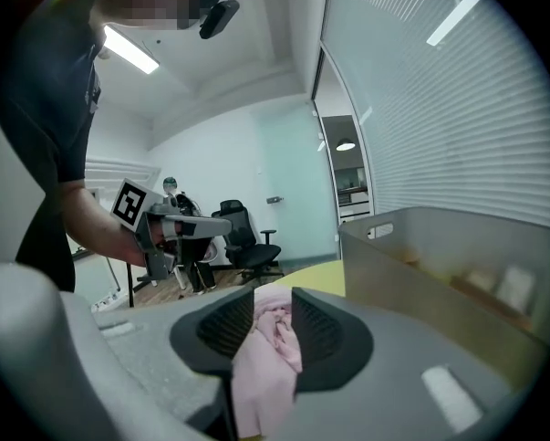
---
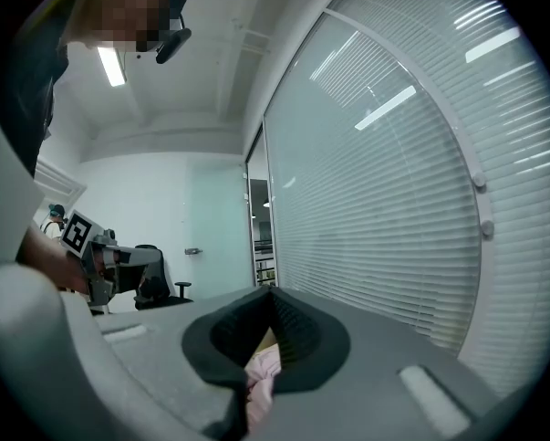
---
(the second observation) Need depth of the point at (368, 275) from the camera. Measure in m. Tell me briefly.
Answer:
Estimated at 0.44 m.
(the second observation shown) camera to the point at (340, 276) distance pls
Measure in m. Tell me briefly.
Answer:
0.56 m.
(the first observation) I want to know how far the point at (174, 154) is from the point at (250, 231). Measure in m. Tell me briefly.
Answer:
About 2.06 m.
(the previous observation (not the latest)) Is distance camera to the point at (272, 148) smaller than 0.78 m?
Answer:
No.
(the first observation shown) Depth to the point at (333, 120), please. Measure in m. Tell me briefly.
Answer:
1.95 m or so.
